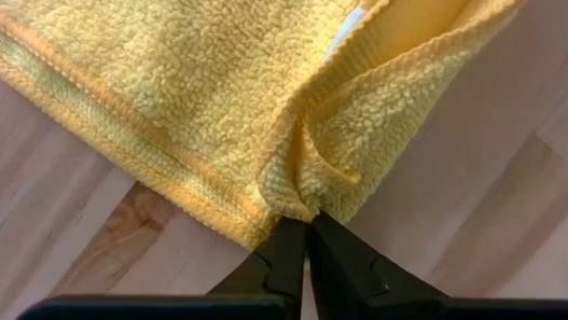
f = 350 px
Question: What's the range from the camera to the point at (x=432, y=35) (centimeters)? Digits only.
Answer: 10.9

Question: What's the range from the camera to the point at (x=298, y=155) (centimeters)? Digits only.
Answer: 10.3

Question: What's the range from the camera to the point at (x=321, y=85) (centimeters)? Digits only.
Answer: 10.3

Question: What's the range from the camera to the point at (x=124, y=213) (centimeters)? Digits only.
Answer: 10.3

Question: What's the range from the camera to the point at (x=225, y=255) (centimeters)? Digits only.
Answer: 10.7

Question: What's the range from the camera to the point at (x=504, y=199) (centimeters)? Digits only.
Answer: 11.2

